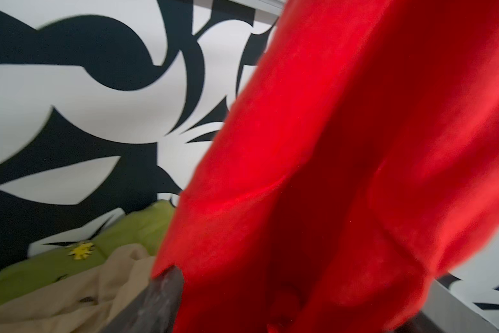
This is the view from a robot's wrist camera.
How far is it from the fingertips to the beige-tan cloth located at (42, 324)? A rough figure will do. 29 cm
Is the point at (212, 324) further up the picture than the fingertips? no
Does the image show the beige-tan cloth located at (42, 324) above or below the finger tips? below
